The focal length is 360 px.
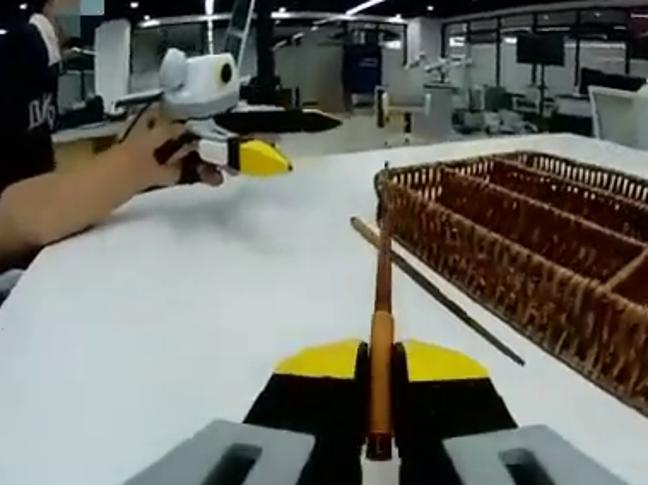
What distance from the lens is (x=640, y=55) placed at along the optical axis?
1.71 meters

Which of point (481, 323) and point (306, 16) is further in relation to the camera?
point (306, 16)

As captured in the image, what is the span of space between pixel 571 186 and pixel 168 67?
1.440ft

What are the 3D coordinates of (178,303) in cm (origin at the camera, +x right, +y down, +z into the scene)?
(-11.0, 4.9, 25.5)

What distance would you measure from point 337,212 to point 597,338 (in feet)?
1.00

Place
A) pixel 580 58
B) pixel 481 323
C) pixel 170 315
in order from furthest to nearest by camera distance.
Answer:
pixel 580 58 → pixel 170 315 → pixel 481 323

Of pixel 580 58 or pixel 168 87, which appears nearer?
pixel 168 87

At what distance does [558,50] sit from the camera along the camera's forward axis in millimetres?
3083

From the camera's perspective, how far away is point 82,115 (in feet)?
6.29

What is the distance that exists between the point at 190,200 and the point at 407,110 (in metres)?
4.40

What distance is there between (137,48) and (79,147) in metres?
4.67

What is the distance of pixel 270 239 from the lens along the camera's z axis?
0.35 meters

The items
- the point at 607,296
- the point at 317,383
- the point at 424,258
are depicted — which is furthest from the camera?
the point at 424,258

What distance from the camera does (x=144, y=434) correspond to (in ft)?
0.48

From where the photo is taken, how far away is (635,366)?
0.386 ft

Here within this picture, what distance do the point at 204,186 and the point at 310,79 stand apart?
18.535ft

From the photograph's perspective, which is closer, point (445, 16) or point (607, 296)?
point (607, 296)

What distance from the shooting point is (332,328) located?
226 millimetres

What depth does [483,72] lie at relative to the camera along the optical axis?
4.98 metres

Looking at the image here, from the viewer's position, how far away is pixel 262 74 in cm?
77.7

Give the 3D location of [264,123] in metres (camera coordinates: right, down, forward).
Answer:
(-0.070, -0.131, 0.388)

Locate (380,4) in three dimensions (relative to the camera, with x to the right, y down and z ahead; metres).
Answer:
(0.839, -3.910, 4.953)

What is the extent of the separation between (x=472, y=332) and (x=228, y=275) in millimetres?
191
